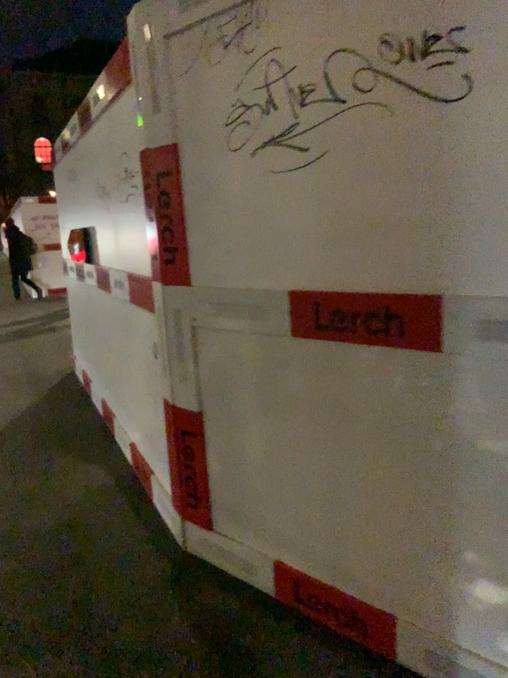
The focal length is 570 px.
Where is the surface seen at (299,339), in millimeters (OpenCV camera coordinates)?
(145, 23, 1787)

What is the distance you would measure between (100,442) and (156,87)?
238 centimetres

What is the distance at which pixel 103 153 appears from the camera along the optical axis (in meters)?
3.12

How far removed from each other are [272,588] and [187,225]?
136 cm

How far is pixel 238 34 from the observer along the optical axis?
69.0 inches

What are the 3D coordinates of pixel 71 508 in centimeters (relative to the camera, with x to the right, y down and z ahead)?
(-90, 88, 282)

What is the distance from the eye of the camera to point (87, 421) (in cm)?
411

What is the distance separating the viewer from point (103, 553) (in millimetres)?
2420

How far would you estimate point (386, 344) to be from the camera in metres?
1.57

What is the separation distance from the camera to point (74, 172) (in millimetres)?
4484

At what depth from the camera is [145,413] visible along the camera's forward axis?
283 cm

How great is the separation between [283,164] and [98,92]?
1636mm

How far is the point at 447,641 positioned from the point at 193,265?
1452 millimetres

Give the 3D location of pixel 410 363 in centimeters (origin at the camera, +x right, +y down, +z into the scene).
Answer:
(43, 8, 154)

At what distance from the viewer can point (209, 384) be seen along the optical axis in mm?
2162

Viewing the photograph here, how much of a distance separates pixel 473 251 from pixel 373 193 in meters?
0.32

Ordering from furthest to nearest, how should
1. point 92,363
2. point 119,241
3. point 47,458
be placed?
point 92,363 → point 47,458 → point 119,241

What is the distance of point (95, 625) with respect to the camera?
1.98 metres

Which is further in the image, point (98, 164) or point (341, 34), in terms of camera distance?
point (98, 164)

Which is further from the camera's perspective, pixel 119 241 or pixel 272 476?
pixel 119 241

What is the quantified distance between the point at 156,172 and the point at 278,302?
0.74 m

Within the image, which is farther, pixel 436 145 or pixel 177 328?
pixel 177 328

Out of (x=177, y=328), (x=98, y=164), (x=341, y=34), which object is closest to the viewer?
(x=341, y=34)
